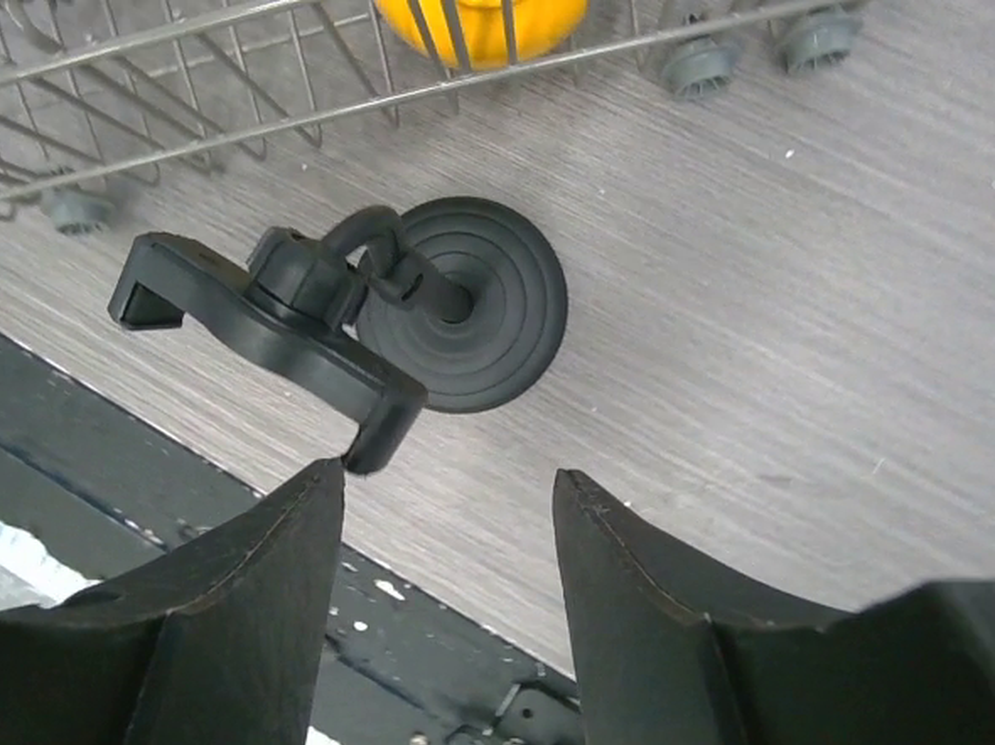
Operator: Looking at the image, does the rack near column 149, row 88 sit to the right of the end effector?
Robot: no
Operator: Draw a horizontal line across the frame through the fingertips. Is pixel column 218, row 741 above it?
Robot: no
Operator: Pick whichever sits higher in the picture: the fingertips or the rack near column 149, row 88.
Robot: the rack near column 149, row 88
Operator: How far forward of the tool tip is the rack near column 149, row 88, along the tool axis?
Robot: 11.3 inches
